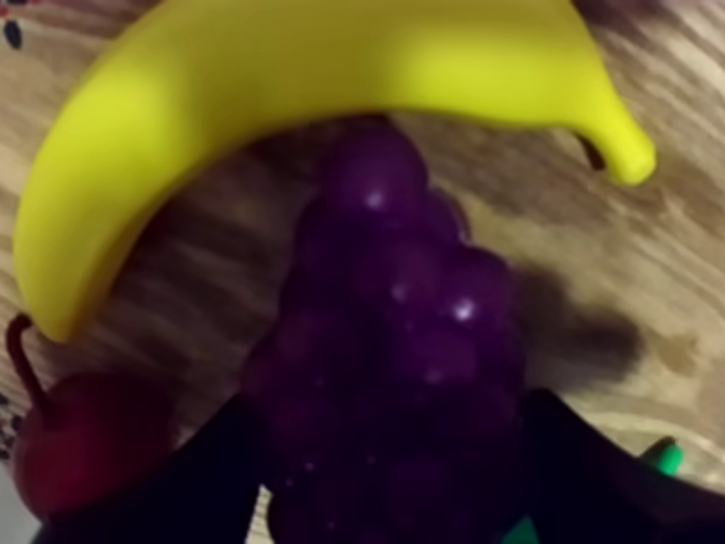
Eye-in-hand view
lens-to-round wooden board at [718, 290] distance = 0.13 meters.
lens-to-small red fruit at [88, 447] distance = 0.12 meters.
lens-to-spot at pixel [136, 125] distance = 0.09 meters.
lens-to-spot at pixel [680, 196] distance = 0.12 meters.
